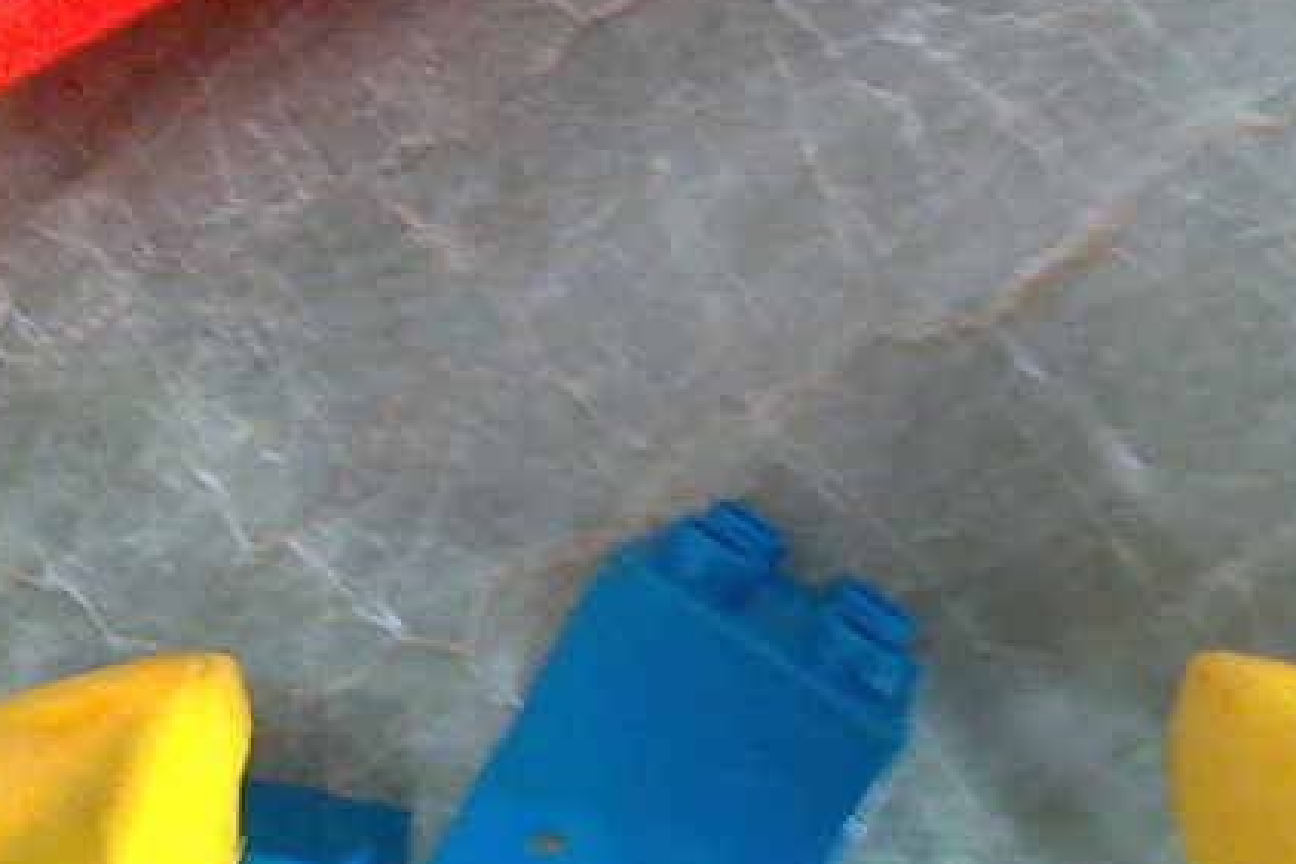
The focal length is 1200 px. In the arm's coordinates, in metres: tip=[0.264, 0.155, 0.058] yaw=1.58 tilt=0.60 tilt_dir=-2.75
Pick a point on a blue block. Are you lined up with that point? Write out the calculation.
Blue block: at (644, 841)
Going straight down, the gripper lands at: (750, 671)
Gap right in the picture ≈ -0.009 m
Gap up in the picture ≈ -0.015 m
Picture right, in the arm's axes = (cos(yaw), sin(yaw)) = (cos(1.58), sin(1.58)) = (-0.009, 1.000)
Picture up, in the arm's axes = (-sin(yaw), cos(yaw)) = (-1.000, -0.009)
Move = gap right * picture right + gap up * picture up = -0.009 * (-0.009, 1.000) + (-0.015) * (-1.000, -0.009) = (0.015, -0.009) m
Goal = tip + move = (0.264, 0.155) + (0.015, -0.009) = (0.279, 0.146) m
Distance to move = sqrt(0.015^2 + (-0.009)^2) = 0.017 m
Lined up (within 0.02 m)? 0.017 < 0.02, so yes
